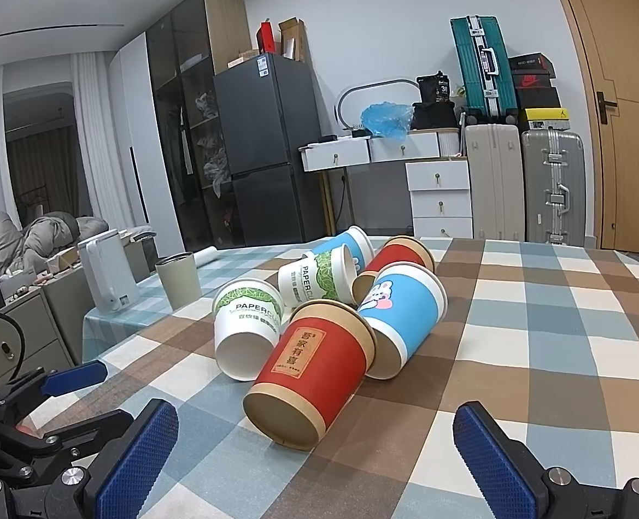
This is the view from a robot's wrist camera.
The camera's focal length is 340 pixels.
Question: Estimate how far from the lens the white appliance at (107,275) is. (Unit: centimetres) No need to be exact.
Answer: In this image, the depth of the white appliance at (107,275) is roughly 86 cm.

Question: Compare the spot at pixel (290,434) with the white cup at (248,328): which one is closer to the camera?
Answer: Of the spot at pixel (290,434) and the white cup at (248,328), the lower depth value goes to the spot at pixel (290,434).

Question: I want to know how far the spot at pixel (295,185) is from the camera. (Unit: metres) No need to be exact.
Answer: Measured from the camera, the spot at pixel (295,185) is 2.33 m away.

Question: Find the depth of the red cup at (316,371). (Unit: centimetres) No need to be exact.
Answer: The distance from the camera to the red cup at (316,371) is 19 cm.

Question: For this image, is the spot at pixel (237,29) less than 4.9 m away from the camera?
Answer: yes

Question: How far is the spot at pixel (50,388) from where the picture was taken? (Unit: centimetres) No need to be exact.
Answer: From the viewpoint of this photo, the spot at pixel (50,388) is 18 cm away.

